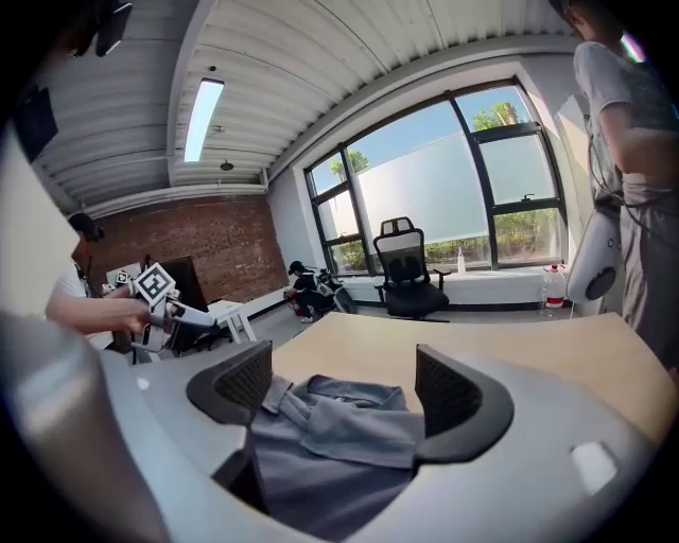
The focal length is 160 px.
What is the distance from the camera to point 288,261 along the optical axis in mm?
3337

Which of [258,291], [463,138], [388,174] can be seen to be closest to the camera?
[463,138]

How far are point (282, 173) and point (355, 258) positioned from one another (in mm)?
2155

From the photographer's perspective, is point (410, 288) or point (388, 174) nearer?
point (410, 288)

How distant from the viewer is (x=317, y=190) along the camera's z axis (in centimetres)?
274.1

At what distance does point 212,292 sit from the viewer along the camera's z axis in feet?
7.621

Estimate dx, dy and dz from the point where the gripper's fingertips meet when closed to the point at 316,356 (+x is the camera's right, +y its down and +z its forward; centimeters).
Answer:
(-7.3, 19.8, 30.4)

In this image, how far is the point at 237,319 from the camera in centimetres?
231.8

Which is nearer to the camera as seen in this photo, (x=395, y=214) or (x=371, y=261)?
(x=395, y=214)

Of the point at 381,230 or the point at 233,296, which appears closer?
the point at 381,230

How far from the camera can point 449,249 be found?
69.29 inches

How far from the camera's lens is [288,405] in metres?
0.247

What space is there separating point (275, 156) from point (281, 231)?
4.850ft

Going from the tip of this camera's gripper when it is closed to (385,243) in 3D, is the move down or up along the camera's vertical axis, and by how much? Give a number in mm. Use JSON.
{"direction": "up", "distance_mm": 299}

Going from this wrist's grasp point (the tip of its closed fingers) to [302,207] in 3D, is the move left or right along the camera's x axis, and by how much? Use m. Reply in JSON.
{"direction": "left", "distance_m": 0.733}

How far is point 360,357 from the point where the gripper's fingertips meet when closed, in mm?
321

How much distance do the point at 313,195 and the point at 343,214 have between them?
74.6 centimetres

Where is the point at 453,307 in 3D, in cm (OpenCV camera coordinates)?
(124.0, 45.2, 159.9)

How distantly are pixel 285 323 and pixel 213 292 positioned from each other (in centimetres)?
145.2

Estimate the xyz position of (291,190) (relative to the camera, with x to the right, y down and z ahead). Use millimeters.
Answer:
(-988, -1416, 2674)

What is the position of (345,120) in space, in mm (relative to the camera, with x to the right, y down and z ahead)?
(1, -1962, 1679)

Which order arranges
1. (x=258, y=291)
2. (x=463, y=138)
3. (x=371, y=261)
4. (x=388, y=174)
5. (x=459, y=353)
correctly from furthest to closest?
(x=258, y=291)
(x=371, y=261)
(x=388, y=174)
(x=463, y=138)
(x=459, y=353)

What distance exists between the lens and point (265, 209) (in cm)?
316.6

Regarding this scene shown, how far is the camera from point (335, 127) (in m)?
1.794

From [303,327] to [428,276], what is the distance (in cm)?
173.0

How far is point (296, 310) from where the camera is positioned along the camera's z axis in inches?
98.98

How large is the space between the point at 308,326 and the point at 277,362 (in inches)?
72.91
